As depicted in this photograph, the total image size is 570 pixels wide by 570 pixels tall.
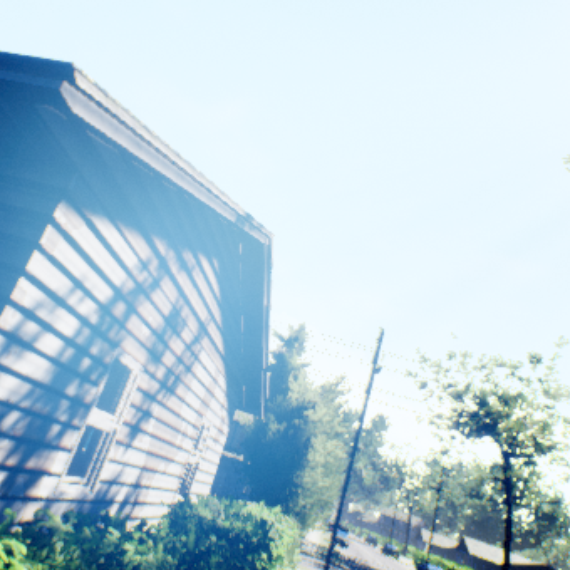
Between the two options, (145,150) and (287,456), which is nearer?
(145,150)

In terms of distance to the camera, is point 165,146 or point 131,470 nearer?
point 165,146

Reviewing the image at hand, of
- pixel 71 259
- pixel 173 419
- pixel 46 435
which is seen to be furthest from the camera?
pixel 173 419

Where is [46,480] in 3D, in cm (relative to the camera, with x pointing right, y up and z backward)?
(-233, -187, -508)

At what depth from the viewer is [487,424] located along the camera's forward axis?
54.6 metres

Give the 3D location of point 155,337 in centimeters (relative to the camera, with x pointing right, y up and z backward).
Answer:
(-174, -67, -692)

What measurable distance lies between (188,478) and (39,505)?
20.2 ft

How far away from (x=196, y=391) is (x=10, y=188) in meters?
6.06

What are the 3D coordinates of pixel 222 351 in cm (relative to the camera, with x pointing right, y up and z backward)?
(-131, -128, -1066)

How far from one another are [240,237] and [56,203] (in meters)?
5.78

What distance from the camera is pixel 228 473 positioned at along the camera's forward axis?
53.8 meters

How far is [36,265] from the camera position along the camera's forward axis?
13.2ft

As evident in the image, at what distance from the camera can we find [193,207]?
23.2 feet

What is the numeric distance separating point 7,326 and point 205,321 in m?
5.16

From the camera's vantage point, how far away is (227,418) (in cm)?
1281

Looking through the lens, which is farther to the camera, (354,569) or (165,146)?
(354,569)

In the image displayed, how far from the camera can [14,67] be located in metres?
3.01

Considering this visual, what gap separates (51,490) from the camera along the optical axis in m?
5.24

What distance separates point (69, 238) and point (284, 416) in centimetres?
1544

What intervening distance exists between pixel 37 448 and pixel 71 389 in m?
0.59

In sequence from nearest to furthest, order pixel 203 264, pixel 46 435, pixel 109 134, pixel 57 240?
pixel 109 134 < pixel 57 240 < pixel 46 435 < pixel 203 264

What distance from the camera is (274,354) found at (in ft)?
262

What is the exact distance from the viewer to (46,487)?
5.12 m
